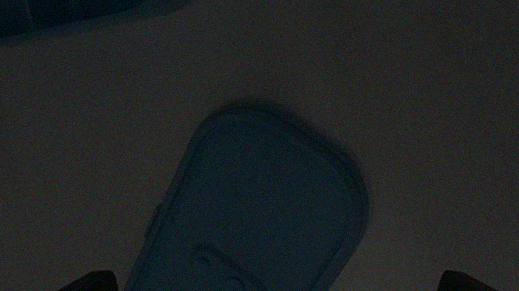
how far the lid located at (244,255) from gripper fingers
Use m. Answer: Roughly 0.15 m.
